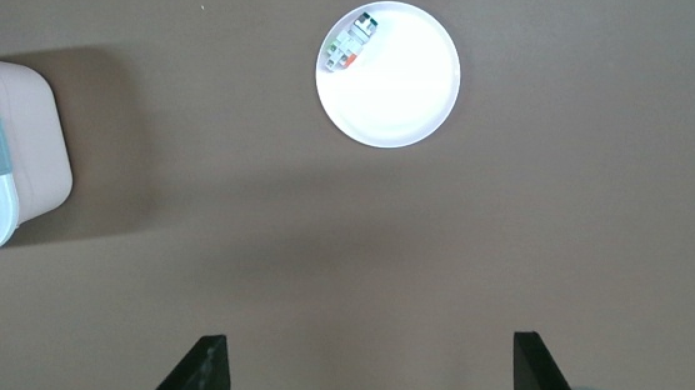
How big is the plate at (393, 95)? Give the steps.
Actual size ≈ 18.4 cm
Edges: (388, 1), (388, 146)
Size in pixels = 146 − 1 = 145 px
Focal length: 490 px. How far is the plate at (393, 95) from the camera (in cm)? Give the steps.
Depth = focal length × actual size / size in pixels = 490 × 18.4 / 145 = 62.2 cm
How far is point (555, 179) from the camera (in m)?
0.653
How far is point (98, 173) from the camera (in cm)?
66.2
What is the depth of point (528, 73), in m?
0.632
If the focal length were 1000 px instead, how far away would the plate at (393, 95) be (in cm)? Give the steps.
Depth = focal length × actual size / size in pixels = 1000 × 18.4 / 145 = 126.9 cm
